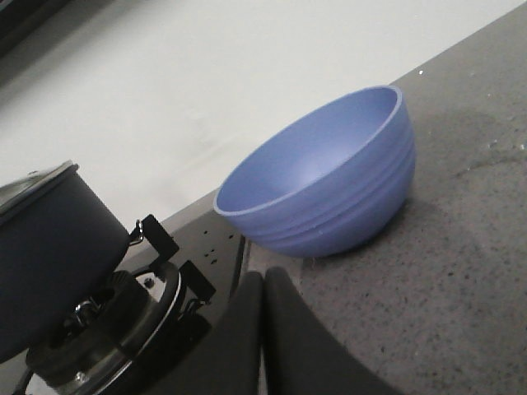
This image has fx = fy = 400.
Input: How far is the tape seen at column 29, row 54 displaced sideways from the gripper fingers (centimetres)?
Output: I don't see any tape in this image.
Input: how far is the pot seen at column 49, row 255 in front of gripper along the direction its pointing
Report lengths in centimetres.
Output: About 15.7 centimetres, forward only.
